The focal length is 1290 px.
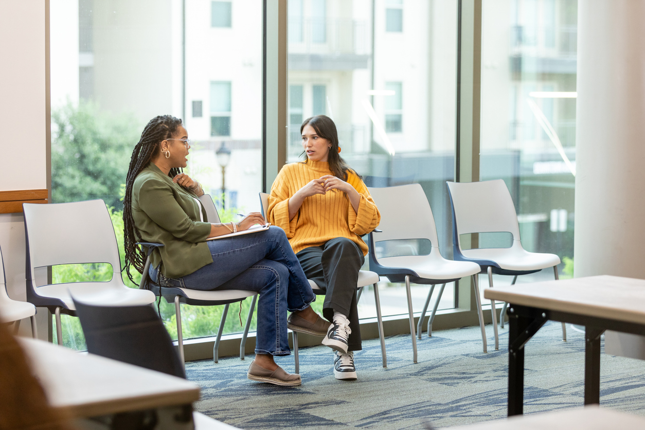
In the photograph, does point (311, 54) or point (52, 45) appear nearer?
point (52, 45)

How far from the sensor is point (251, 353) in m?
7.05

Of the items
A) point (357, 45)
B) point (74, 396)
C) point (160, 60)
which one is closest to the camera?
point (74, 396)

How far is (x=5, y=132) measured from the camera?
562cm

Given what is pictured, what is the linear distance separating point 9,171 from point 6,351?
16.1 ft

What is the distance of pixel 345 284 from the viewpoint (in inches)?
236

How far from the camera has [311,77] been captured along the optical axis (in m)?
7.55

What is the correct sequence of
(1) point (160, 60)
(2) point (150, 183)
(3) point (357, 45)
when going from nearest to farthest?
(2) point (150, 183), (1) point (160, 60), (3) point (357, 45)

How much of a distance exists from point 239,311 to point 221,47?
145 centimetres

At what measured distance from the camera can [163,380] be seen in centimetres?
182

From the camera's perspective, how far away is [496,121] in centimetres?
908

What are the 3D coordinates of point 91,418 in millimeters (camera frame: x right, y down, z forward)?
(-297, 261, 1650)

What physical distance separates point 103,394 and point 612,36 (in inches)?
246

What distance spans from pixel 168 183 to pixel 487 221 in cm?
298

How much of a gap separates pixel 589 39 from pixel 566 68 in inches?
70.6

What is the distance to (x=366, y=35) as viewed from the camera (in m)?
7.93

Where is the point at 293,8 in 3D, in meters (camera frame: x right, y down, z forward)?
(-0.16, -1.19, 7.38)

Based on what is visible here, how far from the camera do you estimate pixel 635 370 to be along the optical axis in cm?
636

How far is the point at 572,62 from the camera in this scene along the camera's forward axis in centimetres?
953

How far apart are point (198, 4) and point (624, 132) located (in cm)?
256

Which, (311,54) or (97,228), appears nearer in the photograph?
(97,228)

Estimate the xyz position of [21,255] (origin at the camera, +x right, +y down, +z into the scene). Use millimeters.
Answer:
(-1345, 183, 5754)

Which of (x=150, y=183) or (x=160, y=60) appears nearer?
(x=150, y=183)
